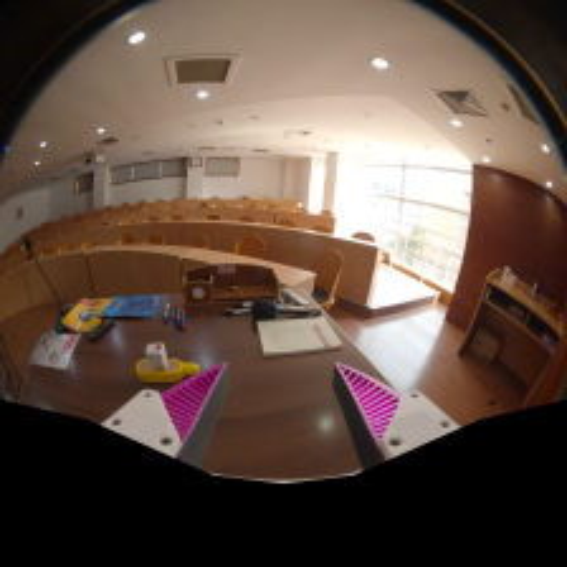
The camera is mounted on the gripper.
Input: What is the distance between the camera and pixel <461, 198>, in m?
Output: 2.701m
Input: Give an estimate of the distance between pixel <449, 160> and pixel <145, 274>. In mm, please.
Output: 4885mm
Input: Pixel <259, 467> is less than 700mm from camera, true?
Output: yes
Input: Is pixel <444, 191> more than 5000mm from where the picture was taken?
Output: no
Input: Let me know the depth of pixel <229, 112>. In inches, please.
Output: 84.2in
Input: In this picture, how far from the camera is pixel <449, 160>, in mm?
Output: 2510mm
